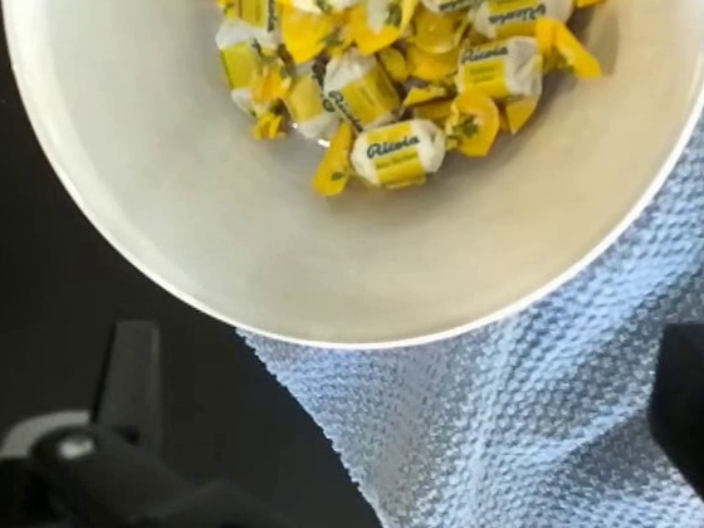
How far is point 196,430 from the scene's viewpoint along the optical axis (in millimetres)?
346

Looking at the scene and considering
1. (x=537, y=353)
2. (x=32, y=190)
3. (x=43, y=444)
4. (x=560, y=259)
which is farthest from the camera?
(x=32, y=190)

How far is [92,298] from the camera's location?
0.34 meters

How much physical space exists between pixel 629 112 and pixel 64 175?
0.450 feet

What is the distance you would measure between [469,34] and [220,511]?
0.19 m

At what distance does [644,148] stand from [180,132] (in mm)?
125

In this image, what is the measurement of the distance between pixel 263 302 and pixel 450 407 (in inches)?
2.71

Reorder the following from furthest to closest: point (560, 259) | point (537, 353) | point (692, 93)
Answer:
1. point (537, 353)
2. point (560, 259)
3. point (692, 93)

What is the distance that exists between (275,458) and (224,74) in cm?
14.6

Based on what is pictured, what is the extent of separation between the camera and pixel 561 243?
0.22 m

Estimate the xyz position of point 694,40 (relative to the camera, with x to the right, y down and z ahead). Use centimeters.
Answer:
(6.7, -4.4, 19.4)

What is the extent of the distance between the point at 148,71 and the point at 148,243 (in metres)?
0.05

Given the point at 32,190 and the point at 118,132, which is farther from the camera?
the point at 32,190

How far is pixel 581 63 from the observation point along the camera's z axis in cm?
23.0

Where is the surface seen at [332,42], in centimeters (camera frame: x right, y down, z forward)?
(-0.6, -6.0, 25.2)

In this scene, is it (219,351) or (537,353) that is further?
(219,351)

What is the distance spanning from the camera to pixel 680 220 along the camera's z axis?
0.27 metres

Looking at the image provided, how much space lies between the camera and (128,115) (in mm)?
249

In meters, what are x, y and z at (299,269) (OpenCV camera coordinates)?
(-0.015, 0.002, 0.251)

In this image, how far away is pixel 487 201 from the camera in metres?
0.25

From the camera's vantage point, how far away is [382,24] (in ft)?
0.81

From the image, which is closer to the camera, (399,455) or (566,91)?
(566,91)

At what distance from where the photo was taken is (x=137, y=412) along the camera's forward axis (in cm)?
12.5
